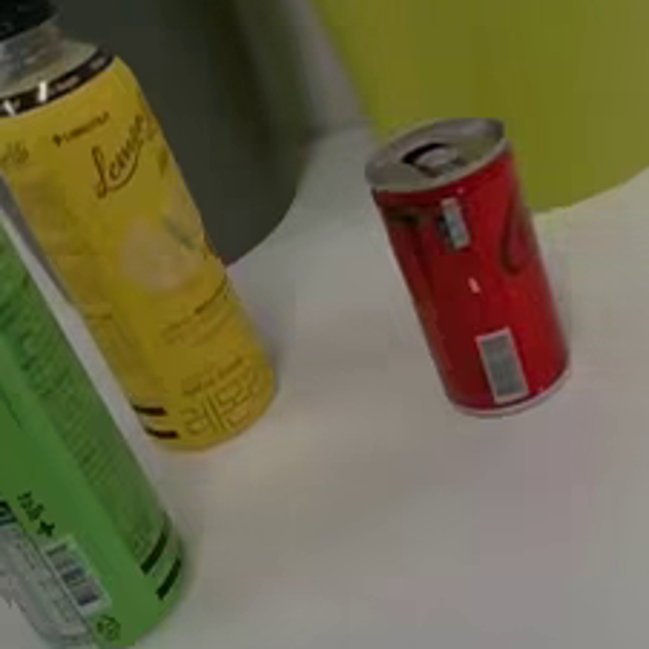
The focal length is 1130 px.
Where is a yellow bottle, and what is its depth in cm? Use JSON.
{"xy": [81, 153], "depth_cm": 41.6}
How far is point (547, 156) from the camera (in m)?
0.542
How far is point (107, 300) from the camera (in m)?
0.451
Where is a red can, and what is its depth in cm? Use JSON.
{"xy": [460, 225], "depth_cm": 39.1}
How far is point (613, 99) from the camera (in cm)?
53.3
